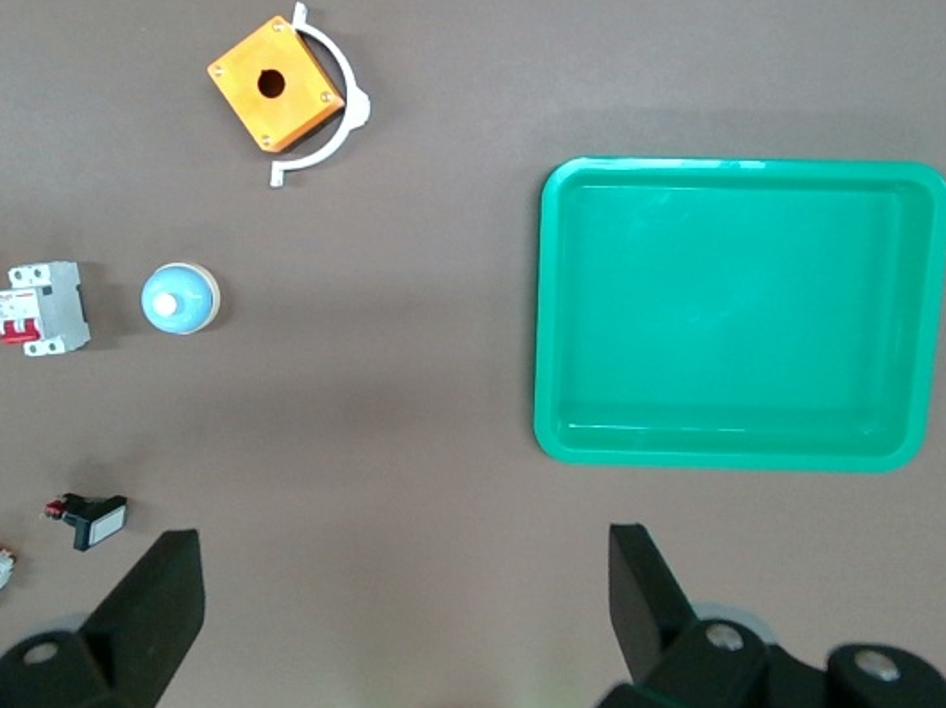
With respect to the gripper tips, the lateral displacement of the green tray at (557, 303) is 0.103 m right.
